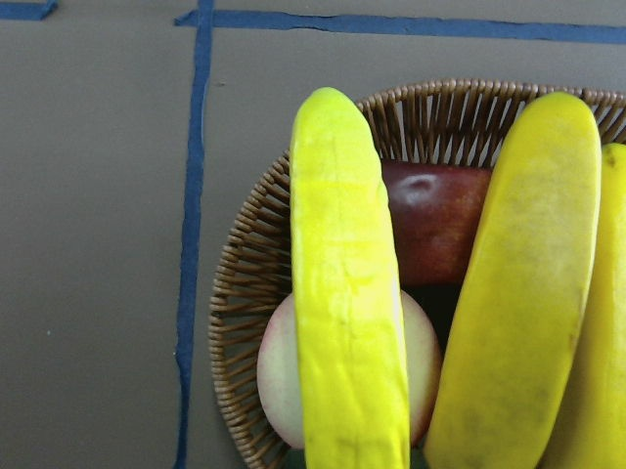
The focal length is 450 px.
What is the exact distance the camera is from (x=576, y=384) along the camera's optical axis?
0.15 meters

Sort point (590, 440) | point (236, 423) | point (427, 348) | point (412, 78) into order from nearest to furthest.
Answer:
1. point (590, 440)
2. point (427, 348)
3. point (236, 423)
4. point (412, 78)

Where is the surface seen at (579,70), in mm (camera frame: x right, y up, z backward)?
(149, 91, -252)

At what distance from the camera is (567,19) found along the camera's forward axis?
0.830ft

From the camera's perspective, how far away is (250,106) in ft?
0.84

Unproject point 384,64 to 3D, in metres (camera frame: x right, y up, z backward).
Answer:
(0.040, 0.095, -0.254)

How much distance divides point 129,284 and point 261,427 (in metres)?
0.11

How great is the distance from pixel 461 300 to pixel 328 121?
7.9cm

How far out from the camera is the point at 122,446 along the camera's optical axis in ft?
0.83

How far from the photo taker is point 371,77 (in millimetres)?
254

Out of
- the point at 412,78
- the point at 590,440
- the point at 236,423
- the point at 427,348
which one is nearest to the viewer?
the point at 590,440

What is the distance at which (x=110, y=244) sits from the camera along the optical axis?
256 mm

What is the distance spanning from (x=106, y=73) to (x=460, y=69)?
200 mm

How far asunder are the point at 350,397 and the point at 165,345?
0.506 feet

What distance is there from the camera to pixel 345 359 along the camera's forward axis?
0.13m

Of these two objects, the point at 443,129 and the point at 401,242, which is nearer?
the point at 401,242

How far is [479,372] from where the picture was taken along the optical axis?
0.489 ft

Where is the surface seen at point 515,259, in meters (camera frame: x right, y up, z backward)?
(0.066, -0.009, -0.148)

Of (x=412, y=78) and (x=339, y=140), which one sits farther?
(x=412, y=78)

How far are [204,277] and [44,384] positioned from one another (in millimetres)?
110

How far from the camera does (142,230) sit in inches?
10.06

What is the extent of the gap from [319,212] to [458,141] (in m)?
0.12
